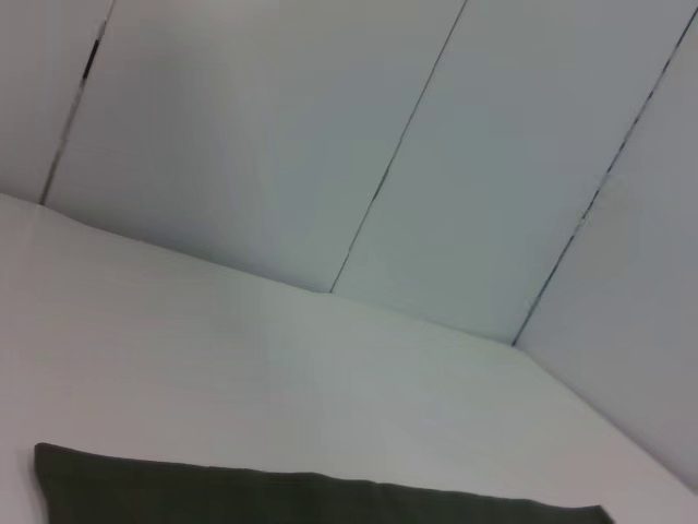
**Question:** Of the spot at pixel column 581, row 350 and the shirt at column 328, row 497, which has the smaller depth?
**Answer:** The nearer one is the shirt at column 328, row 497.

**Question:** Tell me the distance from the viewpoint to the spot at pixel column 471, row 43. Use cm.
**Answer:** The camera is 91.3 cm from the spot at pixel column 471, row 43.

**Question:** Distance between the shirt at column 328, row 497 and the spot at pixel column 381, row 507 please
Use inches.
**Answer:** Straight line: 1.8 in.

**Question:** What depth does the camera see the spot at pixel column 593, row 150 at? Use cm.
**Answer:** That's 107.5 cm.

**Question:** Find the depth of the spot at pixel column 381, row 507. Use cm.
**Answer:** Maybe 49.3 cm.

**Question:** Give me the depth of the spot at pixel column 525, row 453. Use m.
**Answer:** Around 0.720 m.

